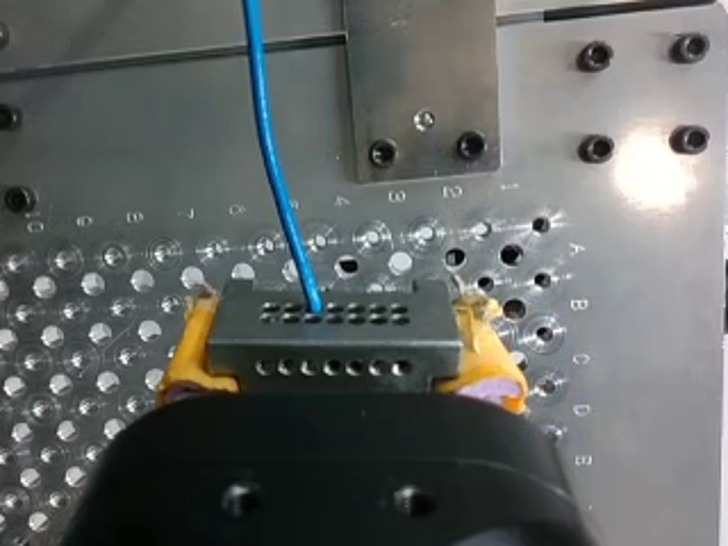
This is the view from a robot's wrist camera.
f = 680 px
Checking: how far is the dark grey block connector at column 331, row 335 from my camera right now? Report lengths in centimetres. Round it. Roughly 12 cm from the viewpoint.
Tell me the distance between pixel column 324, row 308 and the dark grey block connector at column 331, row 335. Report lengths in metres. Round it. Looks like 0.01 m.
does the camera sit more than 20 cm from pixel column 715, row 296 Yes
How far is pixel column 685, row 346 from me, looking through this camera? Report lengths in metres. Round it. Roughly 0.25 m.
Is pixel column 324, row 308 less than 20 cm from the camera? Yes
